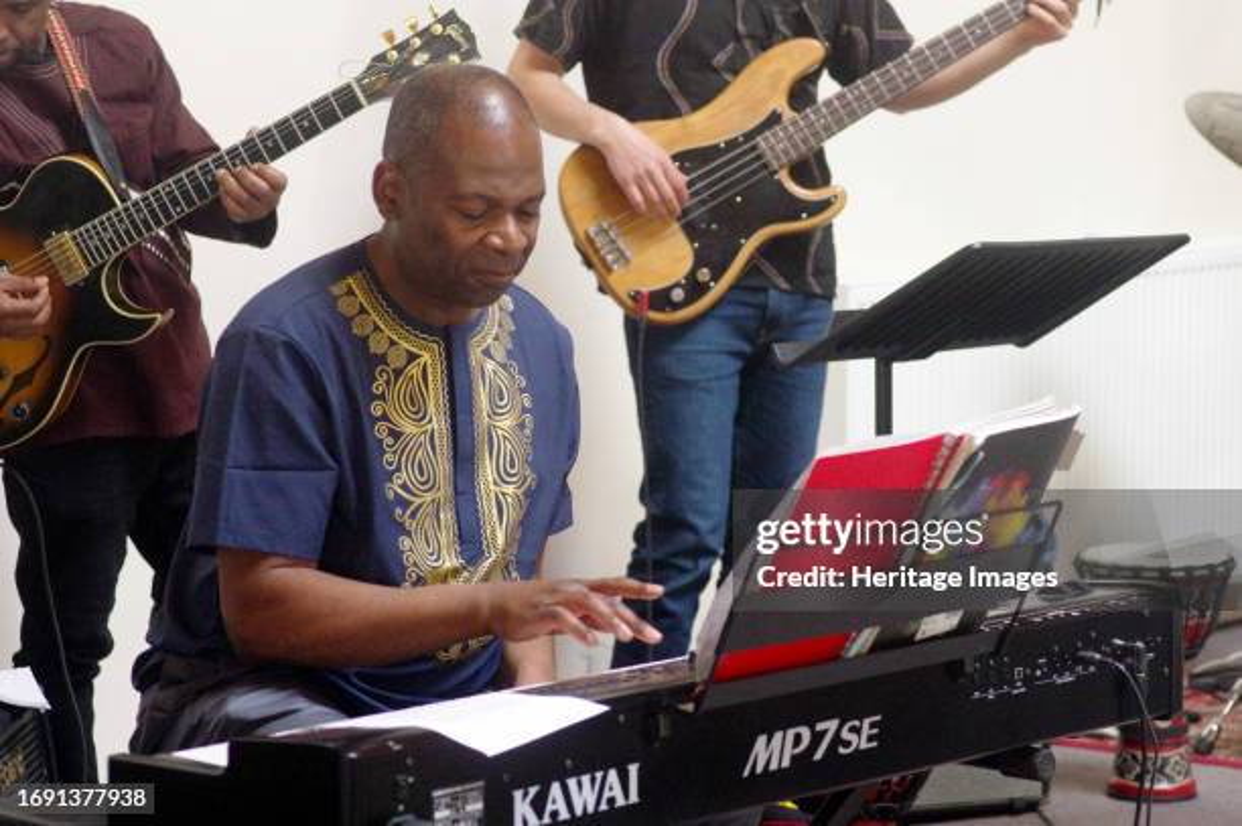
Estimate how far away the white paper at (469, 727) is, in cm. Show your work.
Endpoints: (328, 727), (609, 708)
Physical size: about 21.8 cm
Apparent size = sqrt((609 - 328)^2 + (727 - 708)^2) = 282 px
Focal length: about 3650 px
Distance = focal length * physical size / apparent size = 3650 * 21.8 / 282 = 282.2 cm
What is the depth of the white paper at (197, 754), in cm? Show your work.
Endpoints: (172, 755), (229, 755)
Physical size: about 4.4 cm
Apparent size = 229 - 172 = 57 px
Distance = focal length * physical size / apparent size = 3650 * 4.4 / 57 = 281.8 cm
